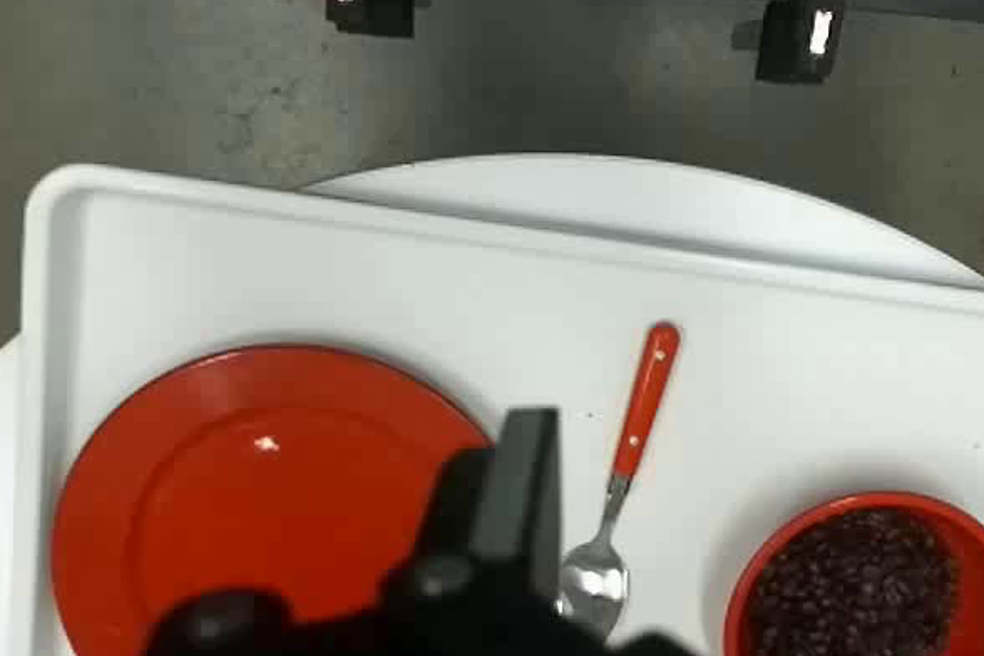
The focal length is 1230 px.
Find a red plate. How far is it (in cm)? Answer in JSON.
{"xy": [250, 479], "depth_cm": 66.8}
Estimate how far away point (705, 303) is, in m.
0.67
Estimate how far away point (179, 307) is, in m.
0.66
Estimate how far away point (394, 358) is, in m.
0.67
